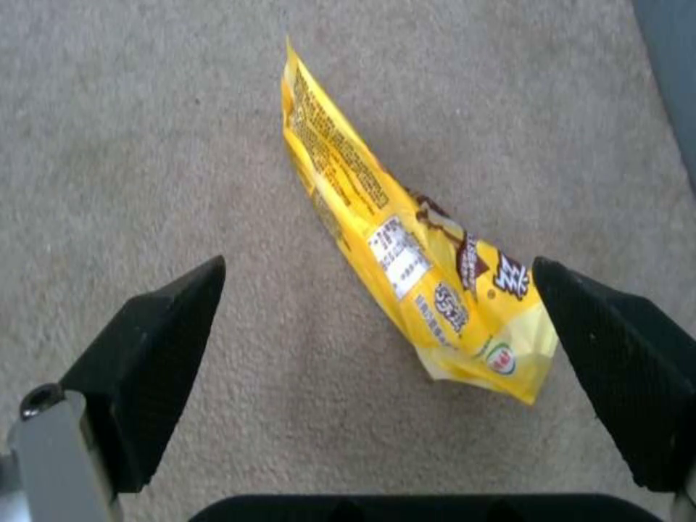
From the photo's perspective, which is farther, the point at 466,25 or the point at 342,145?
the point at 466,25

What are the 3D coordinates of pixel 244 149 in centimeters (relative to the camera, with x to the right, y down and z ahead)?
(-6.7, -5.4, 23.0)

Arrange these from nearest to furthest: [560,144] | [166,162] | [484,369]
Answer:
[484,369] → [166,162] → [560,144]

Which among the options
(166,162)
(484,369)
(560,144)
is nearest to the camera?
(484,369)

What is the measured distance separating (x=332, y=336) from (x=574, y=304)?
125mm

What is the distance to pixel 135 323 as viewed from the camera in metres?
0.08

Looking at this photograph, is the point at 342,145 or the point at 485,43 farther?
the point at 485,43

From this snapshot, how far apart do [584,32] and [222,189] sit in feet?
1.08

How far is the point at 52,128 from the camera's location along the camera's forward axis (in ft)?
0.70

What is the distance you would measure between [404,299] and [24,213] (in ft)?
0.70

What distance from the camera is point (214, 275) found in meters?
0.11

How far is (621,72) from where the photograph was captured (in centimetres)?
30.5

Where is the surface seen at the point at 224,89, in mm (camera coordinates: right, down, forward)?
(-85, -88, 244)

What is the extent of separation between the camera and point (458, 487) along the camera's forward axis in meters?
0.18

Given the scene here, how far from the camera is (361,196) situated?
0.20m

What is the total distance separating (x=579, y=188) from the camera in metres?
0.26

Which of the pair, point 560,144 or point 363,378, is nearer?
point 363,378

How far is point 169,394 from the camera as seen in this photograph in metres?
0.08

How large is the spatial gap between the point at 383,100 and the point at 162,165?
0.15 metres

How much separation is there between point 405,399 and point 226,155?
0.16 metres

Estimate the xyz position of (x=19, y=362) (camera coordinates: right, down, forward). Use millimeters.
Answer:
(-161, 38, 172)

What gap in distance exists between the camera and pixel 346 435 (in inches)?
7.21

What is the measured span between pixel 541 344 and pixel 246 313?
0.513ft
